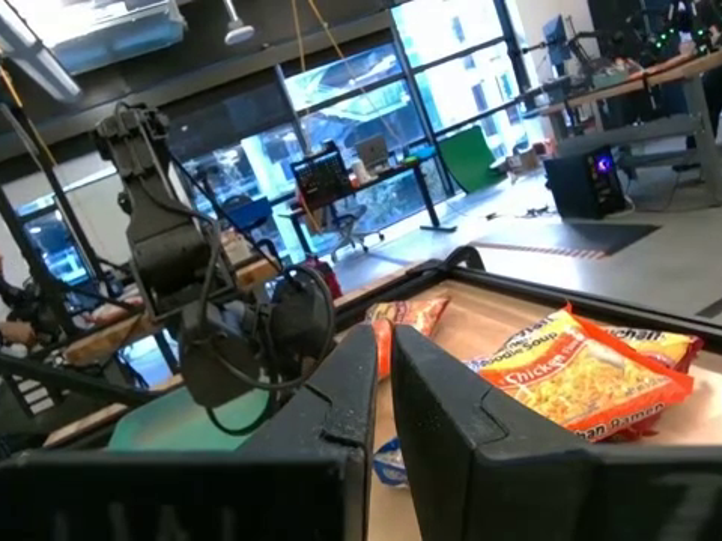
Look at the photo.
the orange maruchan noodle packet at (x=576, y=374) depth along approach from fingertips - 212mm
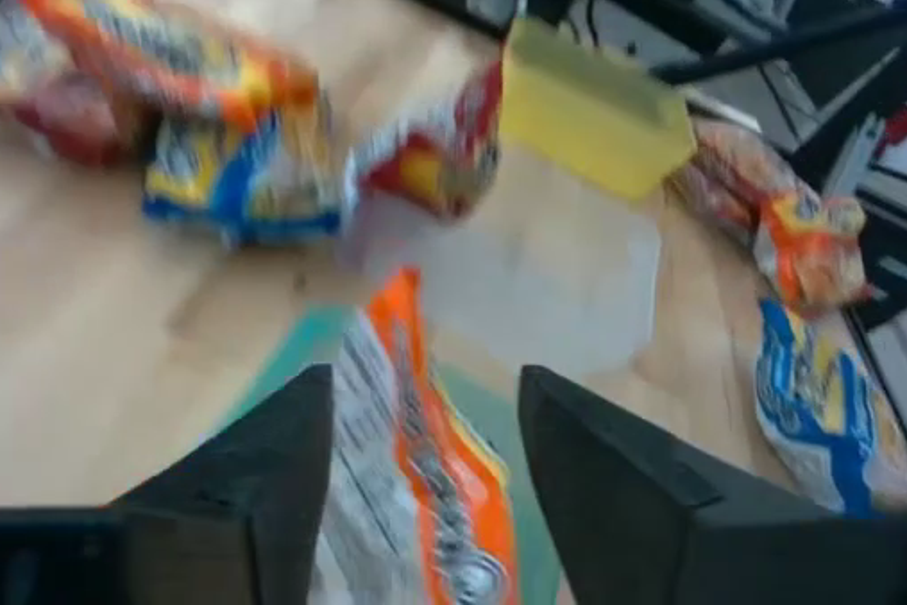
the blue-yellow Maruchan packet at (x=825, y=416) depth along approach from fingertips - 213mm
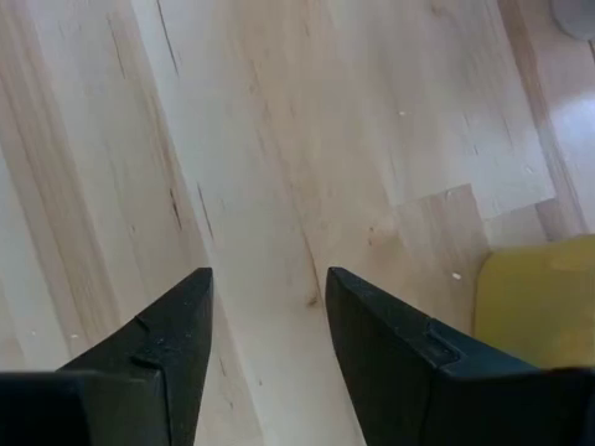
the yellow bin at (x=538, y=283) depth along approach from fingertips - 35mm
